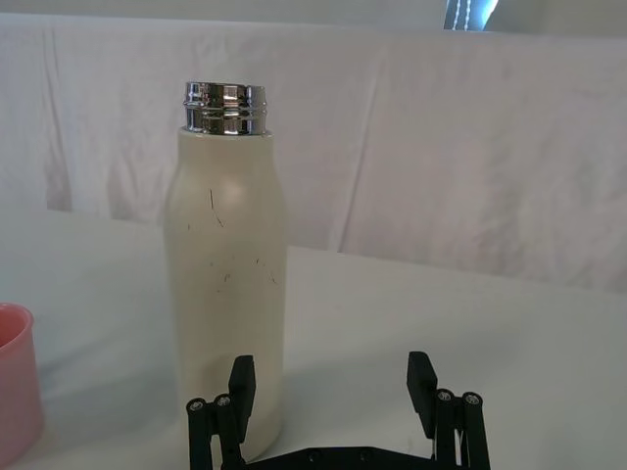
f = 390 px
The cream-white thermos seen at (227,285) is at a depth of 19 cm.
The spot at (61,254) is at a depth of 50 cm.
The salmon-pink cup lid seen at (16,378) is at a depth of 22 cm.
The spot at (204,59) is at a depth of 57 cm.
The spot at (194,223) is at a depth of 18 cm.
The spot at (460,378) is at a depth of 33 cm.
